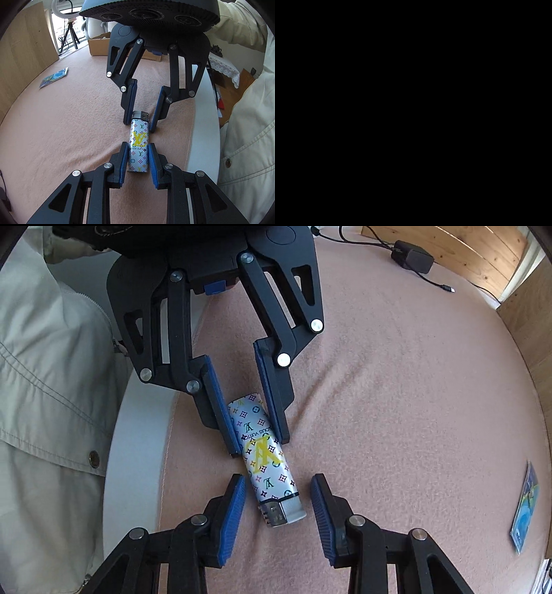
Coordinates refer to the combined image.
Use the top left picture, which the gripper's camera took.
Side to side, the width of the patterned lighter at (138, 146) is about 22 millimeters.
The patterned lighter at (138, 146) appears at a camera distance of 117 millimeters.
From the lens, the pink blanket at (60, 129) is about 147 millimeters away.
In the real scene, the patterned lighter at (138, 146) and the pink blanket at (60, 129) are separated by 137 millimeters, point to point.
